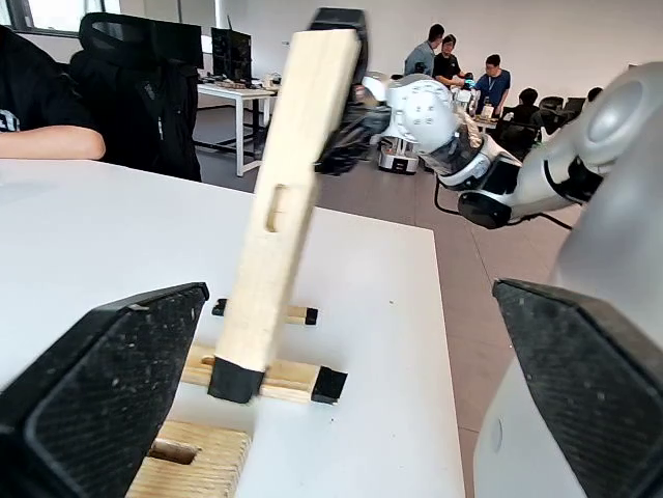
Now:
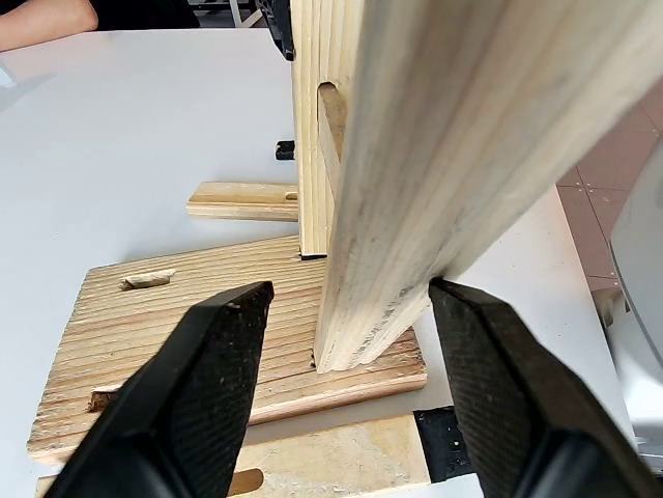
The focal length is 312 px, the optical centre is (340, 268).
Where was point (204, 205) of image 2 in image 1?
hidden
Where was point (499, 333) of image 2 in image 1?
on the gripper
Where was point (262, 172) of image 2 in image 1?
hidden
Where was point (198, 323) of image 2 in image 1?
on the gripper
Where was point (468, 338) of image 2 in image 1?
on the gripper
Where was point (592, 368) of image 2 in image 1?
out of view
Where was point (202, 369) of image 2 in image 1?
on the gripper
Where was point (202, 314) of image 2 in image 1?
on the gripper
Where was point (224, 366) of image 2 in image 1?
on the gripper
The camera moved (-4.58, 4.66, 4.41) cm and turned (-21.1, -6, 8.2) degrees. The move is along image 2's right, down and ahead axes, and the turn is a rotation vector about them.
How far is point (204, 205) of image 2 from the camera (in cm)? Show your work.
Same point in image 1: hidden, so can't triangulate
Estimated depth ≈ 29.1 cm
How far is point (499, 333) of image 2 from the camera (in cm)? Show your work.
Same point in image 1: it moves with the camera, so can't triangulate
Estimated depth ≈ 6.3 cm
